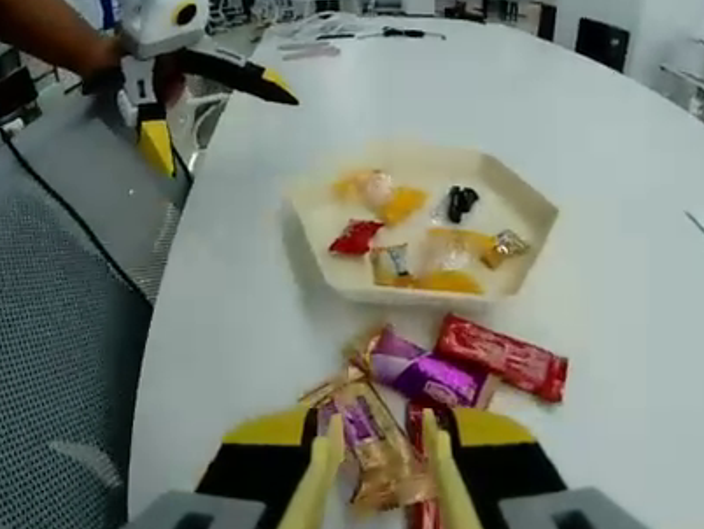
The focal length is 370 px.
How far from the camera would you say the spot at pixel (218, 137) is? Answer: Around 47.2 cm.
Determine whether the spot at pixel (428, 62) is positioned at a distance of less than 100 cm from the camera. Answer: yes
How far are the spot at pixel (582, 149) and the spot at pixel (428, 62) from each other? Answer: 47.3 cm
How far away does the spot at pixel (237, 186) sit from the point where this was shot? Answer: I'd estimate 37.4 cm.
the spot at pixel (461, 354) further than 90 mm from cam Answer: yes
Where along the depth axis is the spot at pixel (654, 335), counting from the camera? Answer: The camera is 20.8 cm from the spot at pixel (654, 335).
